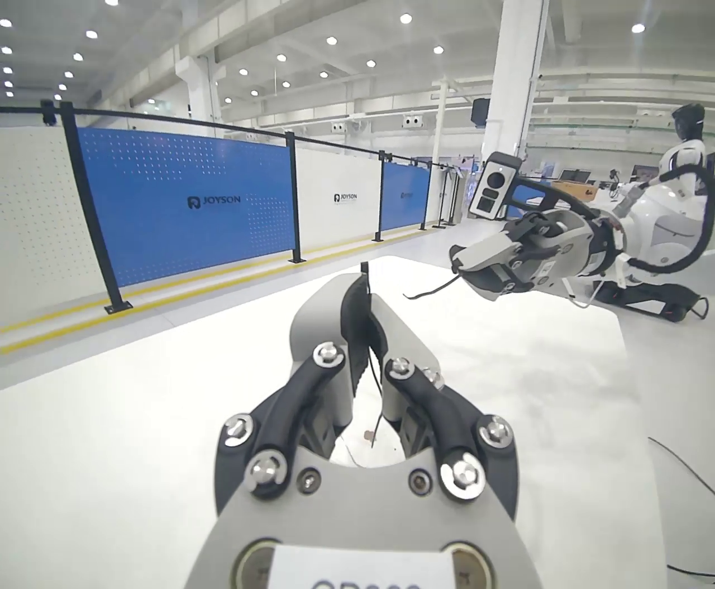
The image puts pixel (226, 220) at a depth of 203 cm.
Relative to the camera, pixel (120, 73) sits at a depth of 414 cm.
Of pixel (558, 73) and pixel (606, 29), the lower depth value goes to pixel (606, 29).
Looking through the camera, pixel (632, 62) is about 321 cm away.
